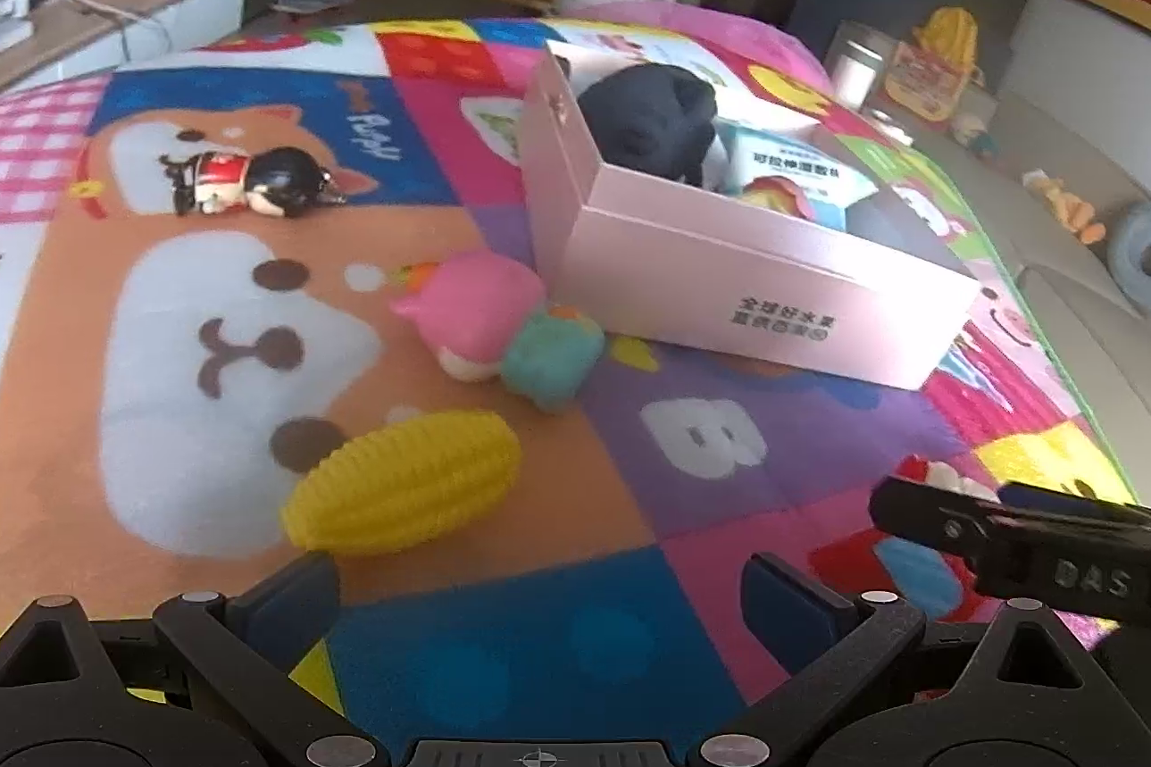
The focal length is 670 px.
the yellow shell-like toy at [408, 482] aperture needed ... 3.0 cm
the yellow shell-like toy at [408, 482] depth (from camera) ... 15.8 cm
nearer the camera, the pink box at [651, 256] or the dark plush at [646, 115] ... the pink box
